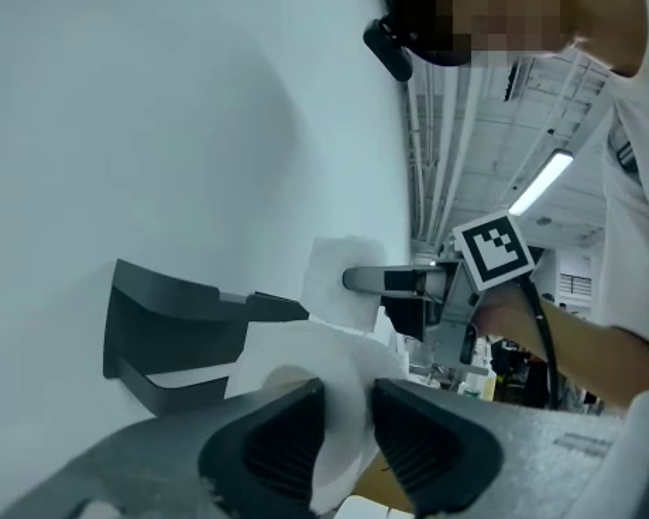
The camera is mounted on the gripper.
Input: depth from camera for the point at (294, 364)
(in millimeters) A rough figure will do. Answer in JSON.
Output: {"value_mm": 100}
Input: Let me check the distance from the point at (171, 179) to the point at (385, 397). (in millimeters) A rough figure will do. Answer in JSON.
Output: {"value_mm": 227}
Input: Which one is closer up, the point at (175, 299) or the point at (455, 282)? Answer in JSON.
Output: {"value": "point at (175, 299)"}
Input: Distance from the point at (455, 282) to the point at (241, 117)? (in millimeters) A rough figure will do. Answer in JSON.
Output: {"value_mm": 289}
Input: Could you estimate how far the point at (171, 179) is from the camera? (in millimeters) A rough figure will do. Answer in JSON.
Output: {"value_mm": 165}
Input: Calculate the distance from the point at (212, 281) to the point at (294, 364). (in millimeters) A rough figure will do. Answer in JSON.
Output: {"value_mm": 166}
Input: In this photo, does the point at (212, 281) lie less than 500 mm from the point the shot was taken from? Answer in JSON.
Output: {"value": true}
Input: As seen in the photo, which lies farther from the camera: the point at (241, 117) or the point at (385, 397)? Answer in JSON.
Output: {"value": "point at (241, 117)"}
